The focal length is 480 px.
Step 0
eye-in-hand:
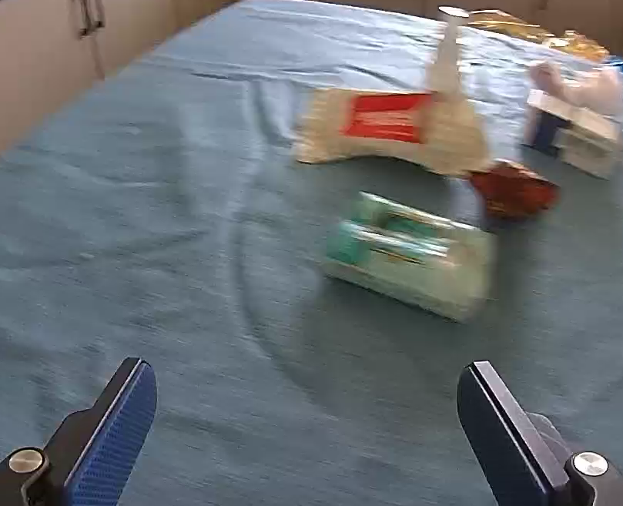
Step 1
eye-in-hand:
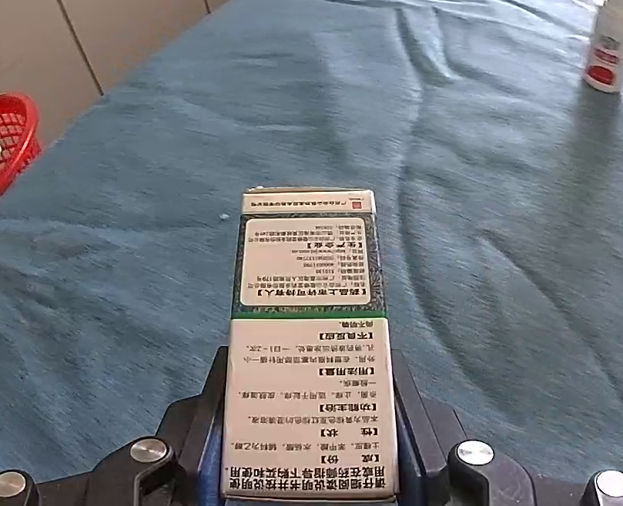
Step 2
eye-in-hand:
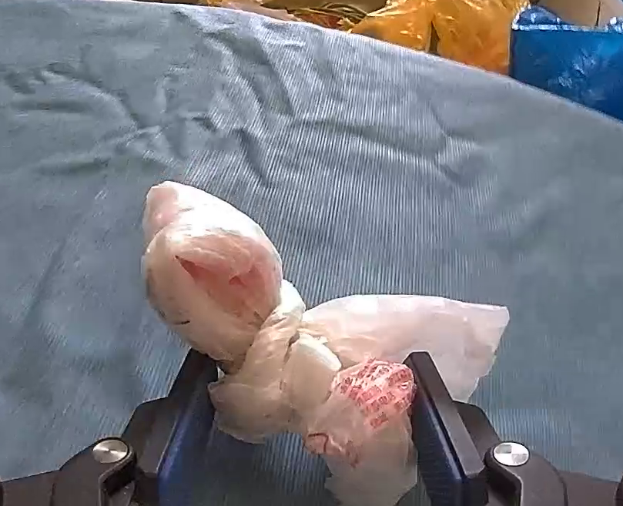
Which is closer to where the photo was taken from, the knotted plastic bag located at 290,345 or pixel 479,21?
the knotted plastic bag located at 290,345
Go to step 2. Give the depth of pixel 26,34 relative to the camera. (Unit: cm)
around 22.4 centimetres
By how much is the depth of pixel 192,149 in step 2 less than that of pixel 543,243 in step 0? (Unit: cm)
7.8 centimetres
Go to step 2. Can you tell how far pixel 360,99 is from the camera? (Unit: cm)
around 21.3 centimetres
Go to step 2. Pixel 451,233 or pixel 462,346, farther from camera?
pixel 451,233
